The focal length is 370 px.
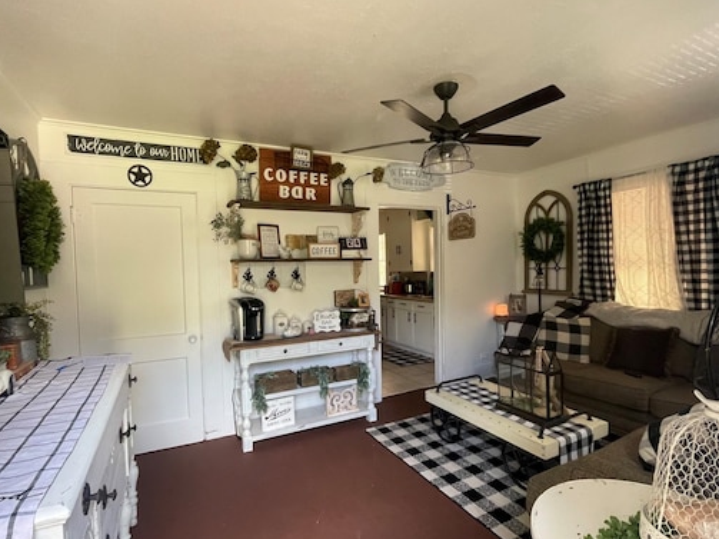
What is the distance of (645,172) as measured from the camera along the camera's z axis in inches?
134

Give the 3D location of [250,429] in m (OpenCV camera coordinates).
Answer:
(-0.85, 1.25, 2.82)

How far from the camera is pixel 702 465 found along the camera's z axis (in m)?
0.78

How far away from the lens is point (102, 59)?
1.82 meters

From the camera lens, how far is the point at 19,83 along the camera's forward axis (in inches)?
79.2

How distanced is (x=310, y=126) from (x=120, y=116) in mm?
1279

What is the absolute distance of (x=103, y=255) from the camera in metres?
2.64

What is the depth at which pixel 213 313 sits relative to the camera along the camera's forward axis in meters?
2.99

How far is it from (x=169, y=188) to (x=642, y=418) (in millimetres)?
3849

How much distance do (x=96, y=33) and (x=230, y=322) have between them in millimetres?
2062

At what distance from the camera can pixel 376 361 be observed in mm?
3646

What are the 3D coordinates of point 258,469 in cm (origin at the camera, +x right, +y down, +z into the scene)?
(-71, 139, 249)

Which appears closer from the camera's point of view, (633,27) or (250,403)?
(633,27)

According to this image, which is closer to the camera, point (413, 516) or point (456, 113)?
point (413, 516)

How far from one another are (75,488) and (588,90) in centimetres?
301

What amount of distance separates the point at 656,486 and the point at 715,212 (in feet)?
10.4

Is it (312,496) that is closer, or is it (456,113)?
(312,496)

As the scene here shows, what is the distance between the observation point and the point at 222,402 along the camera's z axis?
3008 millimetres

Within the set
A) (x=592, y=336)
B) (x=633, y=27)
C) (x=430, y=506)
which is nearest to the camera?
(x=633, y=27)

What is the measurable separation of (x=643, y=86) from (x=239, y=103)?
2479 millimetres

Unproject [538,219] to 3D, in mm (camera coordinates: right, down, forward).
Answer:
(1979, -545, 4230)

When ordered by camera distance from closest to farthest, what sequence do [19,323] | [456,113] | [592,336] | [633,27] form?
[19,323] → [633,27] → [456,113] → [592,336]

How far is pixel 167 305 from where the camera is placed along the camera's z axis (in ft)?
9.33
